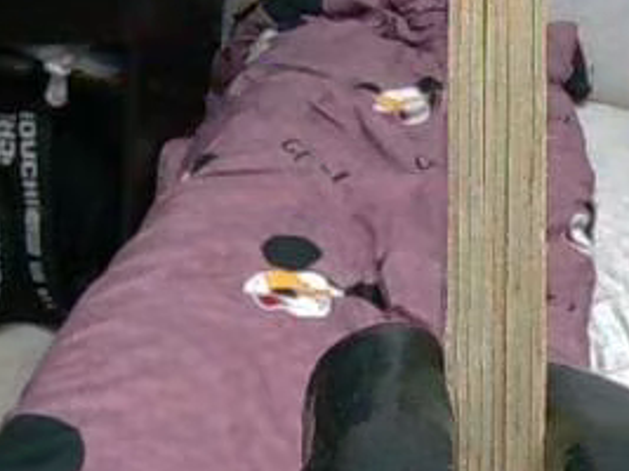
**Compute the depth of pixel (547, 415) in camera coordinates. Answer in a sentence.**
The picture puts pixel (547, 415) at a depth of 8.3 cm.

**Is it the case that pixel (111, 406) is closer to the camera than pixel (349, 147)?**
yes

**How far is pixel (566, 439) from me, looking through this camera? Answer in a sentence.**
Measured from the camera, pixel (566, 439) is 7.7 cm away.

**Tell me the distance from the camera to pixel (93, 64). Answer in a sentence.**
The depth at pixel (93, 64) is 126.6 cm.

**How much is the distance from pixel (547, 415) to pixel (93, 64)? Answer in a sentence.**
Measured point to point, pixel (547, 415) and pixel (93, 64) are 124.0 cm apart.

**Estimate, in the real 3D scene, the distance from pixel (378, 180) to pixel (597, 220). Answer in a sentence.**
The direct distance between pixel (378, 180) and pixel (597, 220) works out to 26.7 cm.

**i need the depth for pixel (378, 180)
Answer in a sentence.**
The z-distance from the camera to pixel (378, 180) is 103.0 cm.

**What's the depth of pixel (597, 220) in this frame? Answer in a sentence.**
The camera is separated from pixel (597, 220) by 108.8 cm.

